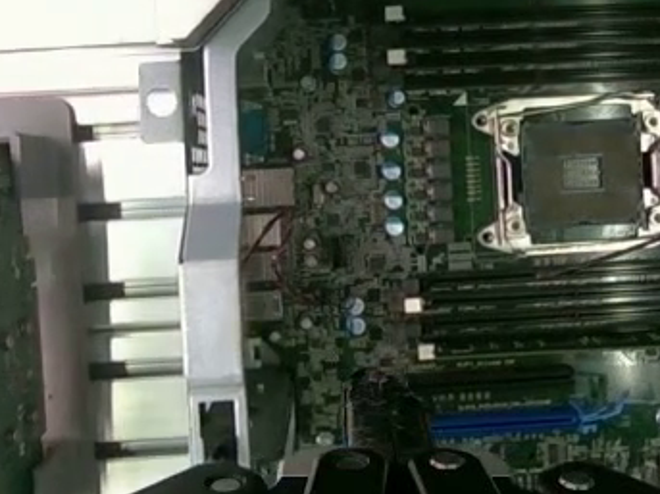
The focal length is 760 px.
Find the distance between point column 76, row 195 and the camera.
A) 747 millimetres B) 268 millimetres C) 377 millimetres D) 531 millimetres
C)
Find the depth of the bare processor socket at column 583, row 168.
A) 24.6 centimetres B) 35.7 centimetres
B)
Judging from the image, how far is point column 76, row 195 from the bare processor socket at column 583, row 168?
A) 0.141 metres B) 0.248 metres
B)
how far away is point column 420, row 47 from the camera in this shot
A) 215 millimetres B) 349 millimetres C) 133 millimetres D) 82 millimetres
B)
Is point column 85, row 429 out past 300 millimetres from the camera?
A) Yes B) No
A)
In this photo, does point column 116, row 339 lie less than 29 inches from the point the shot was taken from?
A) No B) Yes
B)
